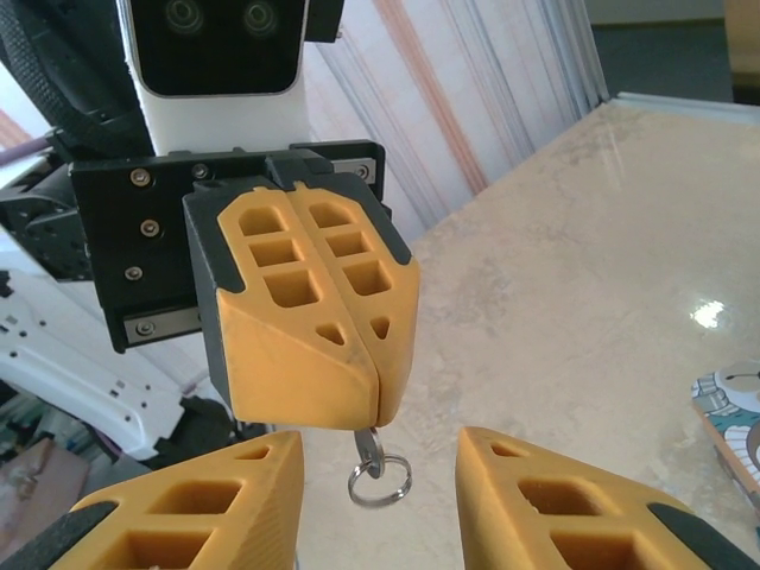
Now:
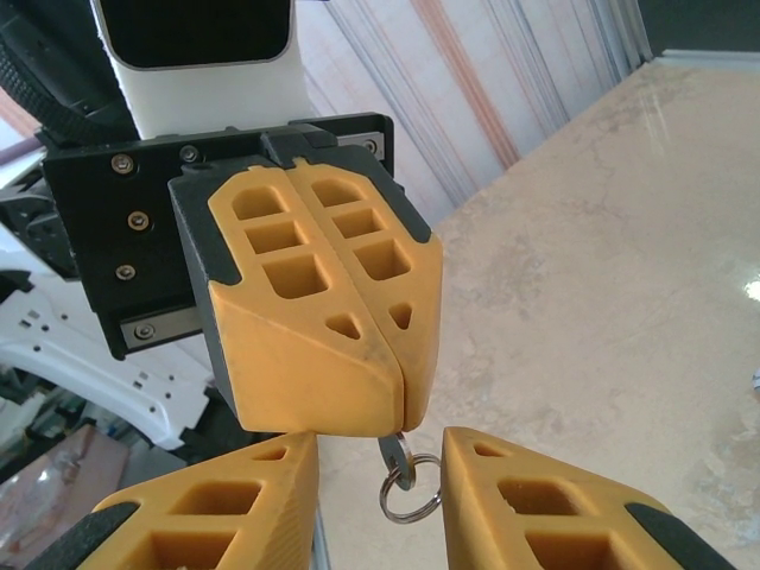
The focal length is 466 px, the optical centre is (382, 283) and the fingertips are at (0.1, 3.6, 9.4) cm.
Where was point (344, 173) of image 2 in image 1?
[339, 198]
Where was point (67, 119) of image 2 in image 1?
[83, 125]
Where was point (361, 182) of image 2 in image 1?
[353, 207]
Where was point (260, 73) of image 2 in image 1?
[268, 104]
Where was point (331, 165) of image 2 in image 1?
[327, 190]
